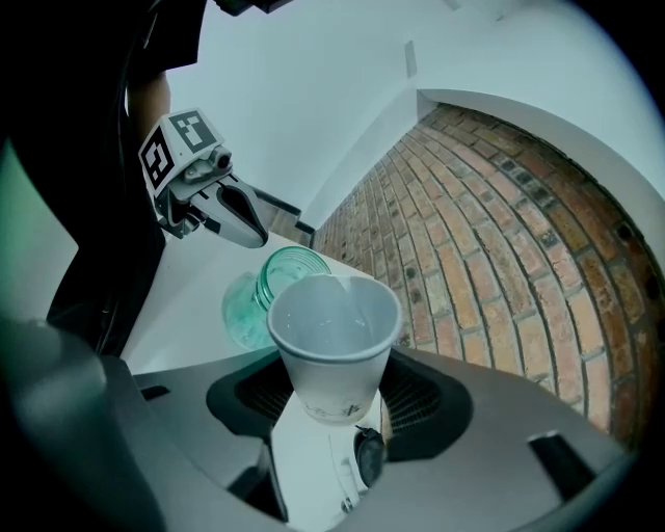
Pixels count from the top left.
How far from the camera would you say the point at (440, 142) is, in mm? I'd say 490 millimeters.
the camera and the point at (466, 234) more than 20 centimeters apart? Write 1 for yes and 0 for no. 1
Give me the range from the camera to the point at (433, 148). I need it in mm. Maybe 516 millimeters.
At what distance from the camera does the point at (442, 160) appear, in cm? I'd say 46.3 centimeters.
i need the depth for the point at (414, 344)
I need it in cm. I'd say 35.6 centimeters.
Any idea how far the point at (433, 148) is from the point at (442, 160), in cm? It's about 12.4 centimeters.
